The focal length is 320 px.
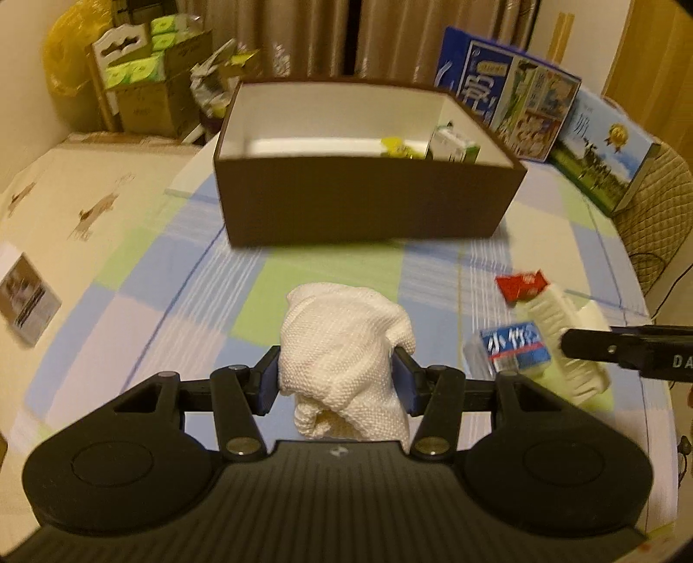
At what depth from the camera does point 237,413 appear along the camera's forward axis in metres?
0.073

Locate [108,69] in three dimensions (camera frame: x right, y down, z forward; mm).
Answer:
(-842, -753, 771)

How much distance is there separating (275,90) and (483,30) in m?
1.224

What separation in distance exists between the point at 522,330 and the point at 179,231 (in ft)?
1.333

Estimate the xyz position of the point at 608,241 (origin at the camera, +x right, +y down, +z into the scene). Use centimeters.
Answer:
(51.1, -6.2, 45.0)

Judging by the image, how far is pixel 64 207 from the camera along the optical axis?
76.8cm

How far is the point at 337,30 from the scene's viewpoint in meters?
1.201

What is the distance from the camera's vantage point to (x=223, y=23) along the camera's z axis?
4.178ft

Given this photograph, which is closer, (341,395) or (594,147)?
(341,395)

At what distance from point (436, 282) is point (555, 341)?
0.603 feet

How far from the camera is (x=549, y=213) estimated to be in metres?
0.472

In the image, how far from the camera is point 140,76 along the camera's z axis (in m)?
0.808

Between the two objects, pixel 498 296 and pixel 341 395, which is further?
pixel 498 296

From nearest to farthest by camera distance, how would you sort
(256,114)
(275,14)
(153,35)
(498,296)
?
(498,296) < (256,114) < (153,35) < (275,14)

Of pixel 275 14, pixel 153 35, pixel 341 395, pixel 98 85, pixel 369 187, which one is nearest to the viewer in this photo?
pixel 341 395

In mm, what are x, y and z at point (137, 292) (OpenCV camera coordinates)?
(-218, 20, 301)

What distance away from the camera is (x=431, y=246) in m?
0.390

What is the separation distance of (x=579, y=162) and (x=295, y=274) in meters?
0.639

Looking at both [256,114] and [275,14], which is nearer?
[256,114]

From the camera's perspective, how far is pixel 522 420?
0.207 ft

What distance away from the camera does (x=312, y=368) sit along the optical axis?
0.410ft

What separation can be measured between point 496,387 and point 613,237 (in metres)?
0.627

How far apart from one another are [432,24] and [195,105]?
1.111 metres
